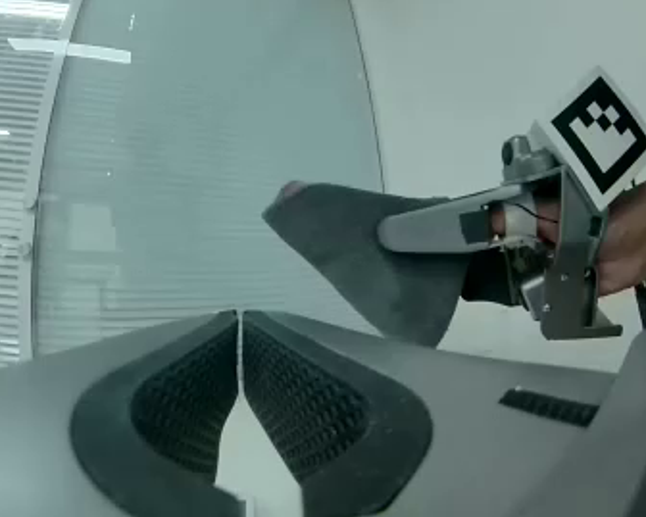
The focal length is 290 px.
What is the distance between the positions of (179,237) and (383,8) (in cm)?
142.3

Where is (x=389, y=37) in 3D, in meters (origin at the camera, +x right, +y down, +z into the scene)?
(0.369, -0.983, 1.121)

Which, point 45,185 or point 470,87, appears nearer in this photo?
point 45,185

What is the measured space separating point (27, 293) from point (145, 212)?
343 millimetres

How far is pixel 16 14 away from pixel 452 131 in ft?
5.036

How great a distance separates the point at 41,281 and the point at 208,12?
3.077 ft

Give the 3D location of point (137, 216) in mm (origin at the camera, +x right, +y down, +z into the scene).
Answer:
(-443, -85, 602)

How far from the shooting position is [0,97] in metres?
0.351

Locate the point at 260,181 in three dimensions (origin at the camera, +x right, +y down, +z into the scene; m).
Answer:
(-0.172, -0.215, 0.788)

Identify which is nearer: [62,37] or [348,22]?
[62,37]

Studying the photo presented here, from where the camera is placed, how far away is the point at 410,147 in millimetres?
1141

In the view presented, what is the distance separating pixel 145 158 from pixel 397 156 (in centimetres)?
90.5

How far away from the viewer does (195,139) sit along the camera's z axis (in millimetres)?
670

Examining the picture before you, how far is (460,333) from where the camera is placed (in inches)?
41.71

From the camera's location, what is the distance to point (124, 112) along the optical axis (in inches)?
21.67

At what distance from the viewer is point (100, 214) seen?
0.549 metres

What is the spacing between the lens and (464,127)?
3.303 feet

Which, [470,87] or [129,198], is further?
[470,87]

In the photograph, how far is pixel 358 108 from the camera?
100.4 centimetres

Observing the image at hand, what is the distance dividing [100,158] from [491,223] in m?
0.754

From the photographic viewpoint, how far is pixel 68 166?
487 millimetres
